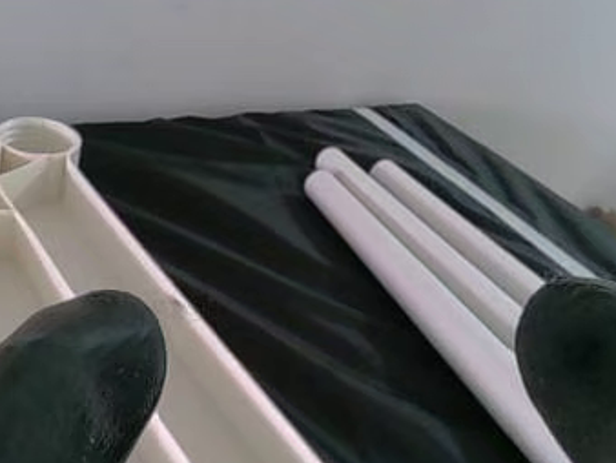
sensor-to-point at (155, 380) distance ... 10cm
the point at (46, 164) distance from lens ... 46cm
Euclidean distance the point at (46, 164) to the point at (82, 219) ... 5cm
distance from camera to the point at (82, 219) ... 44cm
